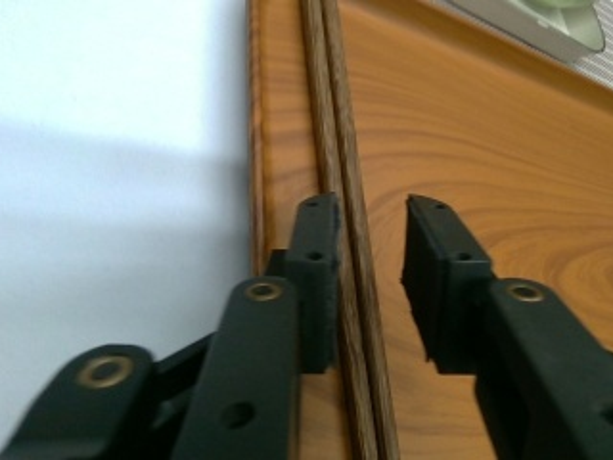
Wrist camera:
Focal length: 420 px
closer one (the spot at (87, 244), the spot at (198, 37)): spot at (87, 244)
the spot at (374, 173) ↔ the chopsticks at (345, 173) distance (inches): 0.5
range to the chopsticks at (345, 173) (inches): 5.2
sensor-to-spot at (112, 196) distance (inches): 4.1
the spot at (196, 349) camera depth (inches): 2.8
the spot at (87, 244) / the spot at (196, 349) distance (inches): 1.7
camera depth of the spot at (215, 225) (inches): 4.5
